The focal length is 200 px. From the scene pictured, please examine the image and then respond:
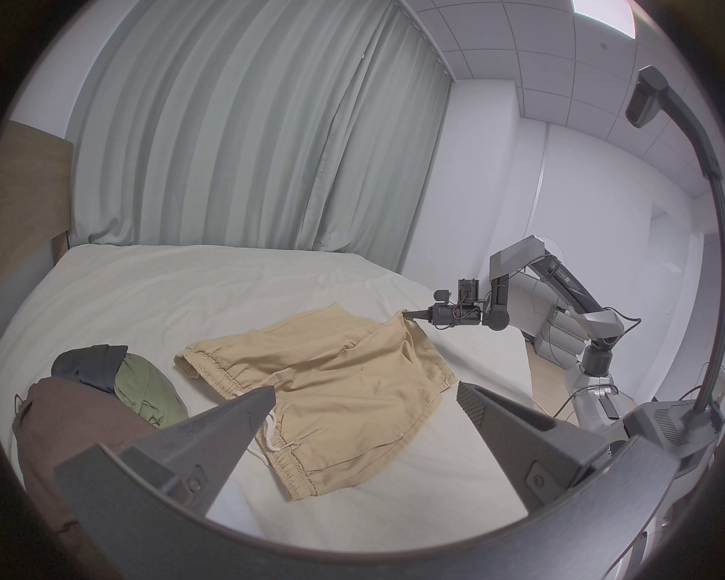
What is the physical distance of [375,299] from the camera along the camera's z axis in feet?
2.673

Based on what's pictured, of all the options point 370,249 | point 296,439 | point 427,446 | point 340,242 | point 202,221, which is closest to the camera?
point 296,439

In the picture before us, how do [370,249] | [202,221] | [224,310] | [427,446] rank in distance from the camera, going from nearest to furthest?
[427,446] < [224,310] < [202,221] < [370,249]

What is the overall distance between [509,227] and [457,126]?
4.511 ft

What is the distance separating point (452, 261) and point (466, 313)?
69.67 inches

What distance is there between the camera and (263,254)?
100.2 cm

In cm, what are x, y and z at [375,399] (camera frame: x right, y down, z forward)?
(2.3, 19.3, 32.0)

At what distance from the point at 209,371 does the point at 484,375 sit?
24.76 inches

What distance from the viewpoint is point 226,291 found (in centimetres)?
51.8

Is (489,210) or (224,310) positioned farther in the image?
(489,210)

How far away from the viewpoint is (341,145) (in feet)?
3.753

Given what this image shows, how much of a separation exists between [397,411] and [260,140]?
132.2 cm

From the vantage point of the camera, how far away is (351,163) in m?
1.297

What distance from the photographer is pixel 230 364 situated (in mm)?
229

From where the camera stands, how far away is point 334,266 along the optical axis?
3.792 feet

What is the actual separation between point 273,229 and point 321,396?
1176 millimetres

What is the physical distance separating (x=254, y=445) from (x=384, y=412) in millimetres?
207

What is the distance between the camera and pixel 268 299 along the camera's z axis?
0.554 meters

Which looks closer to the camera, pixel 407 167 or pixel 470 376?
pixel 470 376

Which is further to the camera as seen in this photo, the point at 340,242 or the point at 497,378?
the point at 340,242

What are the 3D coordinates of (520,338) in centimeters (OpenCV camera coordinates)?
(82.7, 25.3, 83.6)

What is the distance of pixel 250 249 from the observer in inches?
41.10

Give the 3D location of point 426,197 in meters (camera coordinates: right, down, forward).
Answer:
(0.732, -1.065, 2.044)
